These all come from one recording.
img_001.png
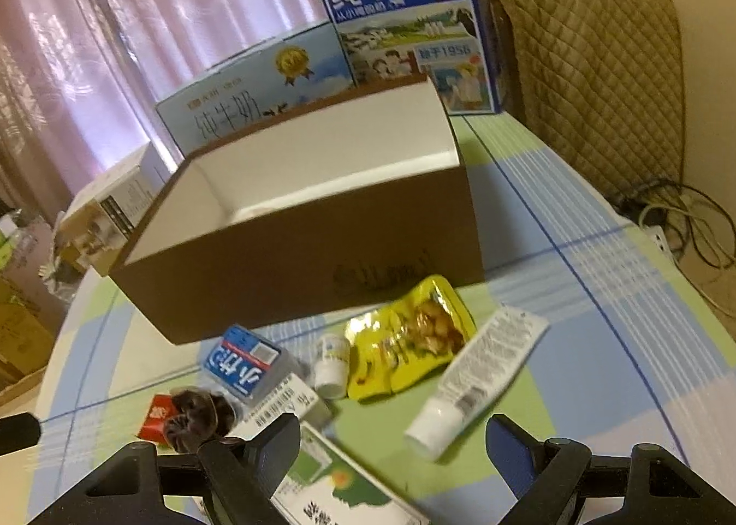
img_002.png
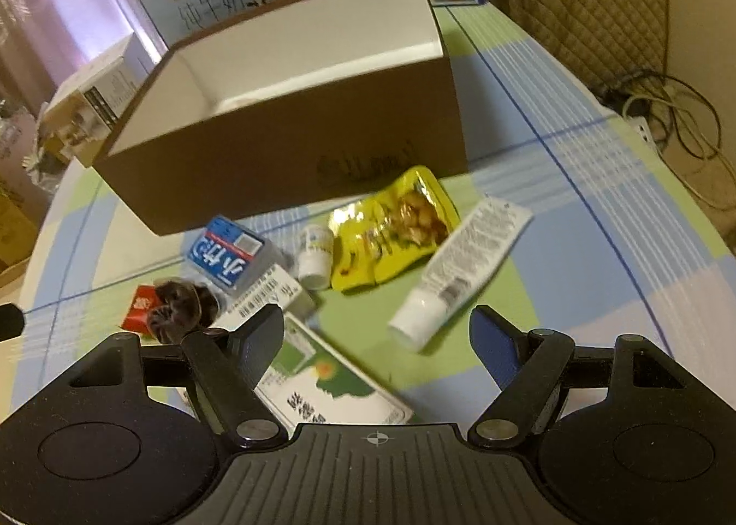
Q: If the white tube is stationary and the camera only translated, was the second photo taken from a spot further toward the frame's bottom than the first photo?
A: Yes
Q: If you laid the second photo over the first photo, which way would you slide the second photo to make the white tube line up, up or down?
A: Down
